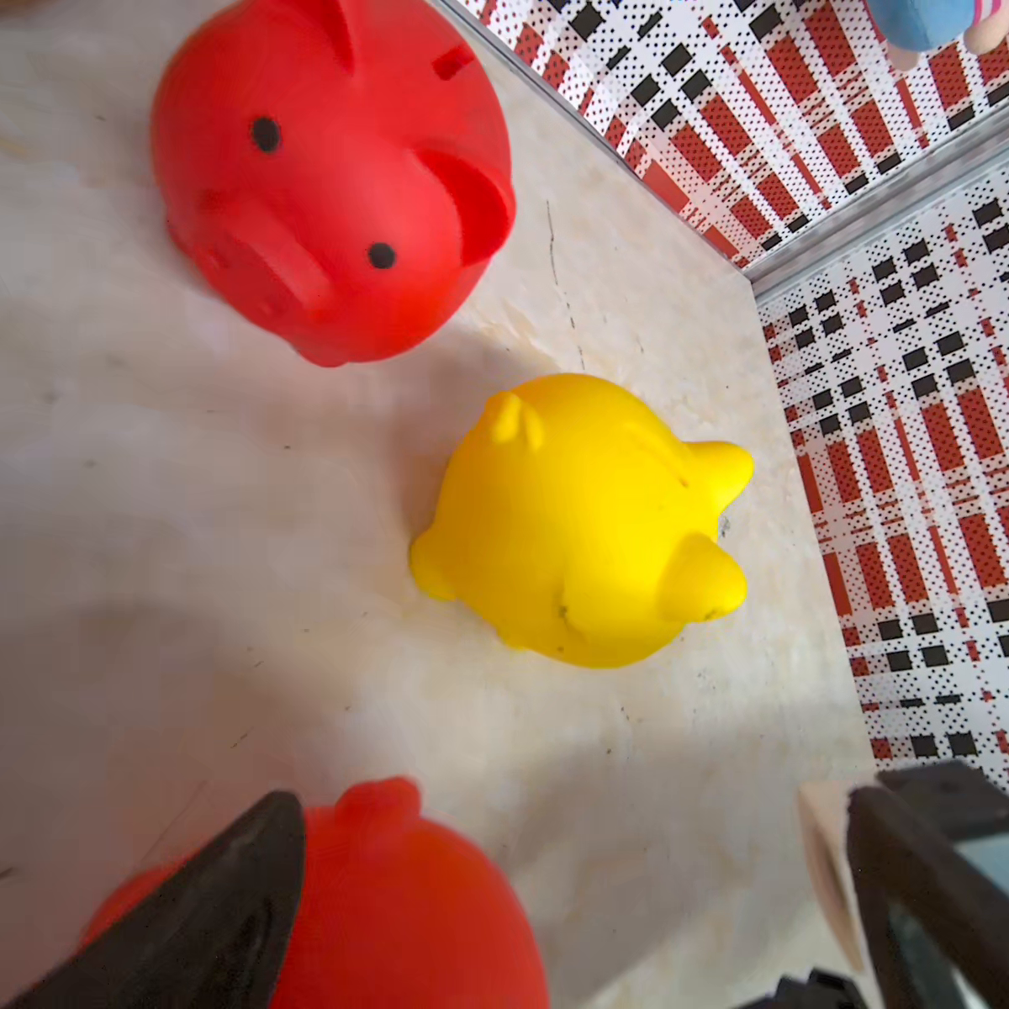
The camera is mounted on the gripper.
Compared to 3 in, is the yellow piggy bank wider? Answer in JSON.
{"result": true}
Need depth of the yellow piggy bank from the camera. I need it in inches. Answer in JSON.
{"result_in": 7.5}
